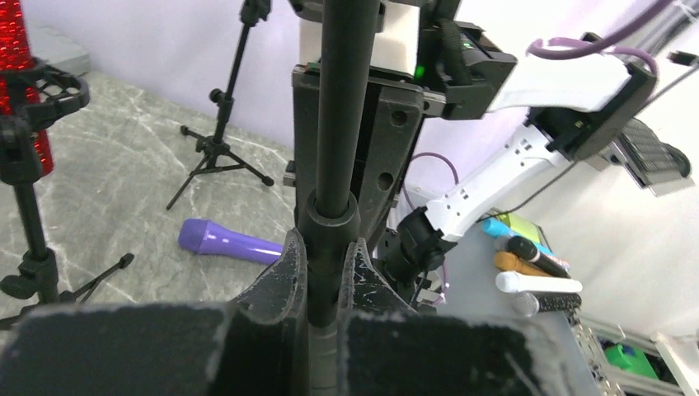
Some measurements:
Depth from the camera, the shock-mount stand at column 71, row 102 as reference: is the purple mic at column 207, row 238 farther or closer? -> Farther
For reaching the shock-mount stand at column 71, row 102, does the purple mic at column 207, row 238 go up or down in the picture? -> Up
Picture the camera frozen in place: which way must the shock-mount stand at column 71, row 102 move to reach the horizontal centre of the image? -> Right
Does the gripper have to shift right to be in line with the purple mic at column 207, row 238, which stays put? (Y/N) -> N
